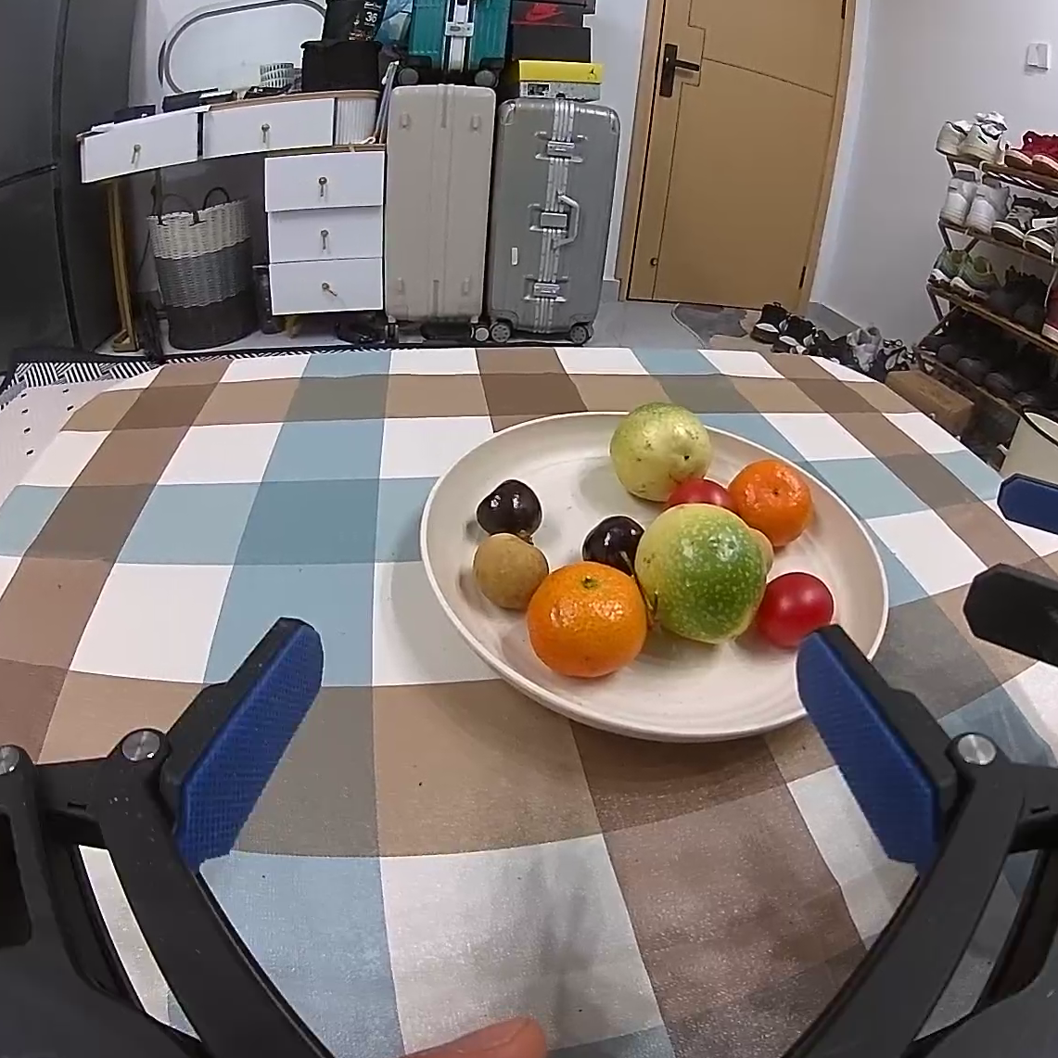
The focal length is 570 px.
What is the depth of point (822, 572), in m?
0.263
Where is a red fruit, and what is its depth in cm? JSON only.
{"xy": [797, 604], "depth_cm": 22.3}
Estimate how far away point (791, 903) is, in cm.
13.4
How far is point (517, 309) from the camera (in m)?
1.805
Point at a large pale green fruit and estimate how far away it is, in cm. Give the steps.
Position in the image: (700, 566)
Opposite edges: (687, 637), (713, 506)
Apparent span = √((713 − 687)² + (637 − 506)²) = 134 px
Actual span ≈ 5.3 cm
Depth = focal length × actual span ÷ apparent span = 570 × 5.3 ÷ 134 = 22.5 cm
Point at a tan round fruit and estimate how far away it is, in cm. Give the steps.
Position in the image: (509, 570)
Opposite edges: (487, 598), (526, 541)
Apparent span = √((526 − 487)² + (598 − 541)²) = 69 px
Actual span ≈ 2.9 cm
Depth = focal length × actual span ÷ apparent span = 570 × 2.9 ÷ 69 = 24.0 cm
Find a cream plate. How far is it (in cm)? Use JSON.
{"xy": [679, 691], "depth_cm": 20.9}
